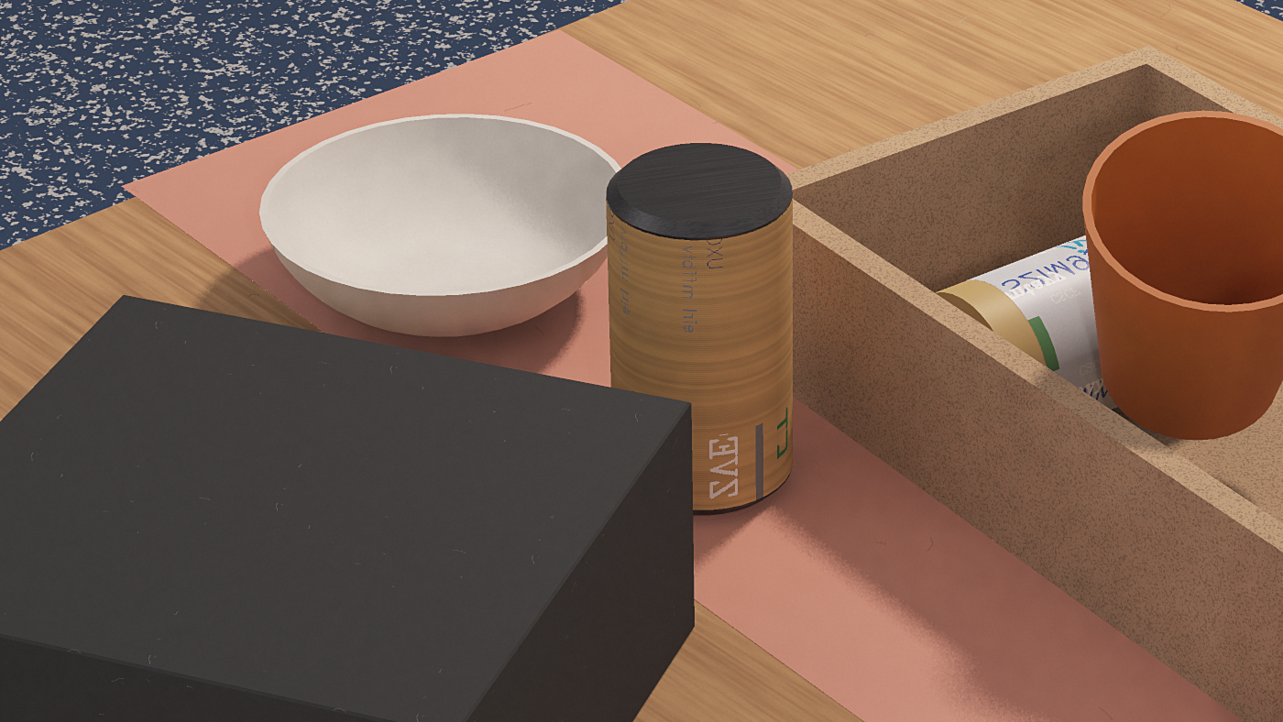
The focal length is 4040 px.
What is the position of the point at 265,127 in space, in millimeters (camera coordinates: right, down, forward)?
(-326, -202, 3500)

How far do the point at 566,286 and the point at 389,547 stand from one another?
28.1cm

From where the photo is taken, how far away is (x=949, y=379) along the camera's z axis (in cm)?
143.8

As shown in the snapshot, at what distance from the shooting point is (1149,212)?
56.75 inches

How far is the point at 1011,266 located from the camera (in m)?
1.49

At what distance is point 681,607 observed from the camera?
54.57 inches

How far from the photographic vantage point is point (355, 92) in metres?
3.55

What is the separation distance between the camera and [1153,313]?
4.516 feet

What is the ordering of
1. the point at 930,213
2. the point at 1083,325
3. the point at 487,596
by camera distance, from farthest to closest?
the point at 930,213
the point at 1083,325
the point at 487,596

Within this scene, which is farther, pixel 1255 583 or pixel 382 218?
pixel 382 218

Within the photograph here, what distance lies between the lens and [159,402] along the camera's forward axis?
1.36m

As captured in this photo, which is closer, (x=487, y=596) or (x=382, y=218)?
(x=487, y=596)

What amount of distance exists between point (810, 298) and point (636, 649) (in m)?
0.20

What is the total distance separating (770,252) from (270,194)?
261mm

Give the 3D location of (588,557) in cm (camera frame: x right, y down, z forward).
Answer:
(-1.7, 6.3, 128.5)

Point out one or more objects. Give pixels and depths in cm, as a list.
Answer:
- bowl [442,221]: 163.8 cm

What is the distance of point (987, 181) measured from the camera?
157.5 cm

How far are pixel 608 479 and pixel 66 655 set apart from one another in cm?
18.9
